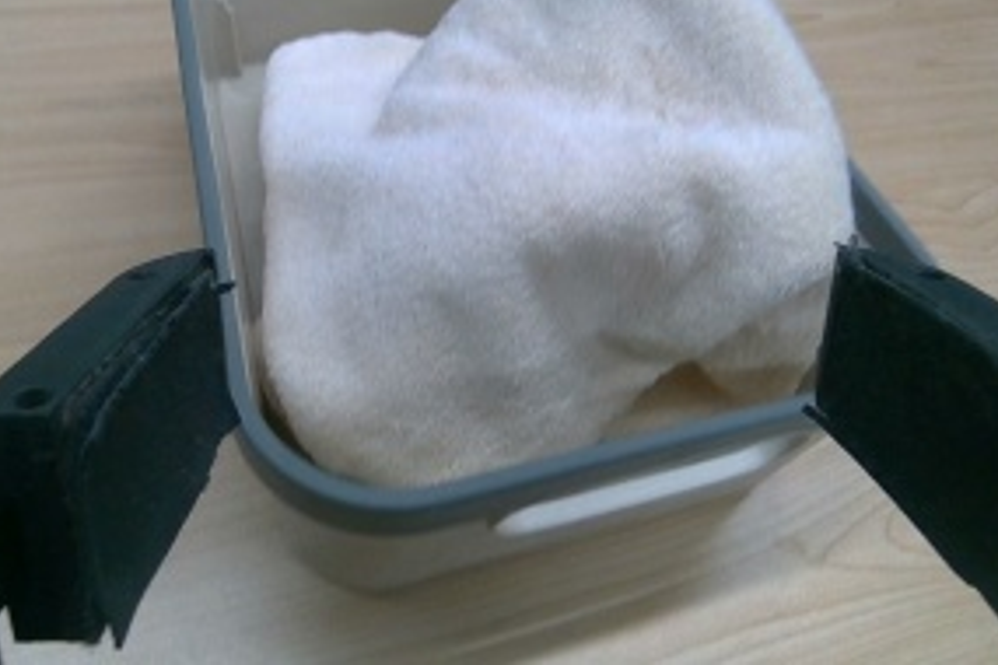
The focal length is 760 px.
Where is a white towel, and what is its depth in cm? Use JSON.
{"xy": [544, 208], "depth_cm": 18.3}
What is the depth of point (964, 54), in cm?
46.6
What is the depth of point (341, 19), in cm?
36.3
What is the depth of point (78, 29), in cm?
36.8
